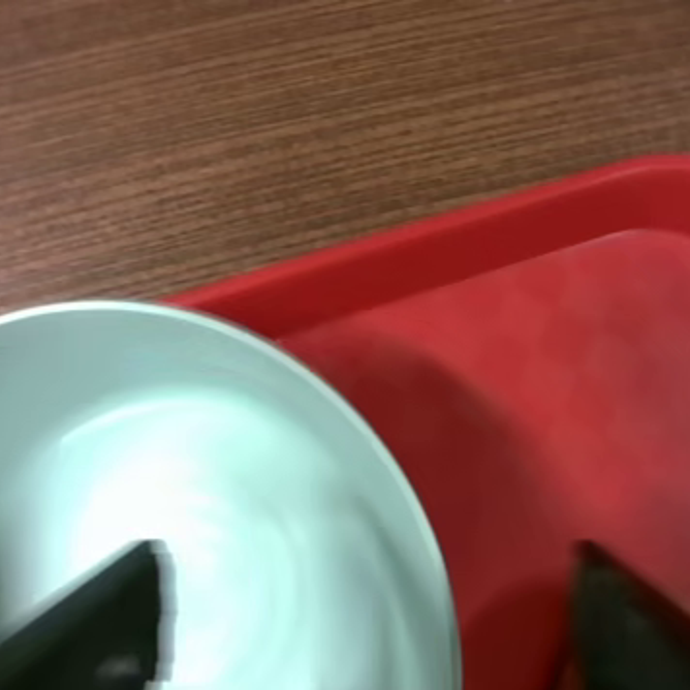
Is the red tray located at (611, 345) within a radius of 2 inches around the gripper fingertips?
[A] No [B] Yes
[A]
